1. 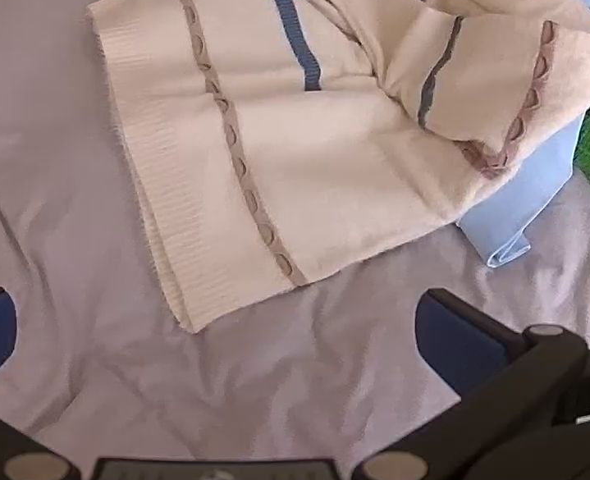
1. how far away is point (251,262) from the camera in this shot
About 23.2 in
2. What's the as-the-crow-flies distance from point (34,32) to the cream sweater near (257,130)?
About 12.3 in
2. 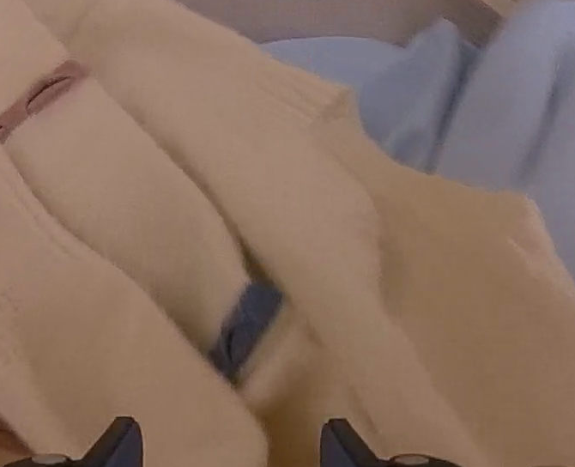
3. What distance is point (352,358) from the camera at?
About 7.5 in
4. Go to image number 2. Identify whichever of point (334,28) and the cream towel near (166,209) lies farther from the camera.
Point (334,28)
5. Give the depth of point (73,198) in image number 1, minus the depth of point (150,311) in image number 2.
14.7 in
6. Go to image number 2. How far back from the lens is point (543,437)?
About 6.5 in
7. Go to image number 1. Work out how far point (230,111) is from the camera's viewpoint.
About 23.6 in
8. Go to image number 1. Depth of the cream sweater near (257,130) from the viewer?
About 23.8 in
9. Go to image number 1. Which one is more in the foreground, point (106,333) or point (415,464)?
Point (415,464)
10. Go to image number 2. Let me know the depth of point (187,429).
About 8.1 in
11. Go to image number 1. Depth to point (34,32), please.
About 26.1 in
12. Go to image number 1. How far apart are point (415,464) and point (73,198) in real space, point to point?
About 22.7 in
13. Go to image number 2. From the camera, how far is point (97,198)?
About 9.0 in
